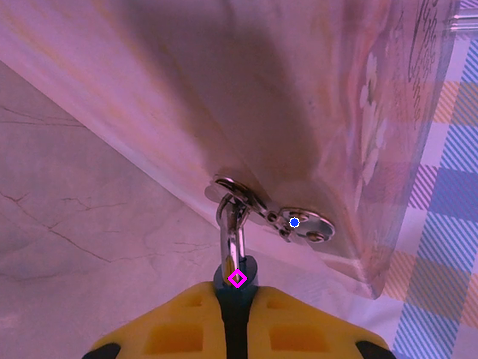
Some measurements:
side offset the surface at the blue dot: Right: 1.4 centimeters.
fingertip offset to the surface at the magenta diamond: Right: 0.0 centimeters, up: 1.2 centimeters, back: 0.2 centimeters.
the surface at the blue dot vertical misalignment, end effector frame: Up: 2.6 centimeters.
